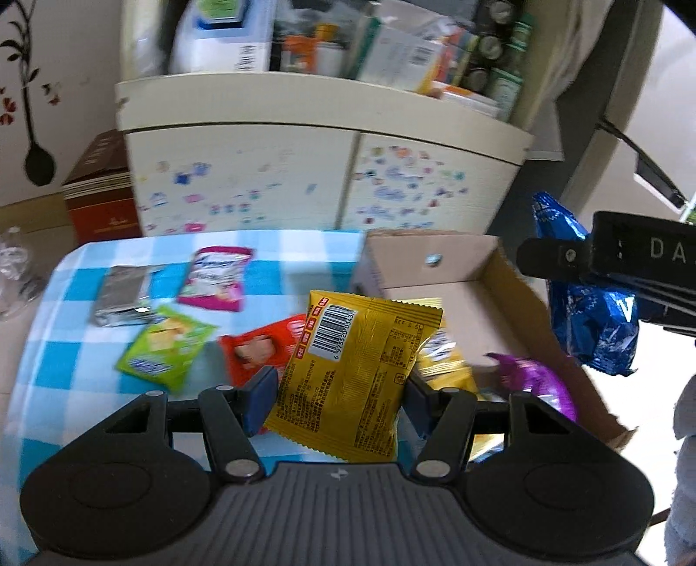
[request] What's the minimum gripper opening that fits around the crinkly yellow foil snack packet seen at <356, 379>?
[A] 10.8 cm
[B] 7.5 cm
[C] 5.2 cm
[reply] C
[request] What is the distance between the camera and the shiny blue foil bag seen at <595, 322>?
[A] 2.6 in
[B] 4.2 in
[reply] B
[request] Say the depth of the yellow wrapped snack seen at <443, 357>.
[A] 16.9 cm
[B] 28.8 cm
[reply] B
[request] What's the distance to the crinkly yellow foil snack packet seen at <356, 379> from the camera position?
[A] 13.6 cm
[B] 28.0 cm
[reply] A
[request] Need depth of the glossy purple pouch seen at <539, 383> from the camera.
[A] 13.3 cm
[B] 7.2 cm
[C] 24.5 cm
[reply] C
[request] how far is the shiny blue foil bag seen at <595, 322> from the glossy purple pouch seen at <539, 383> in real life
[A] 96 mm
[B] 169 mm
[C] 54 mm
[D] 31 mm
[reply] B
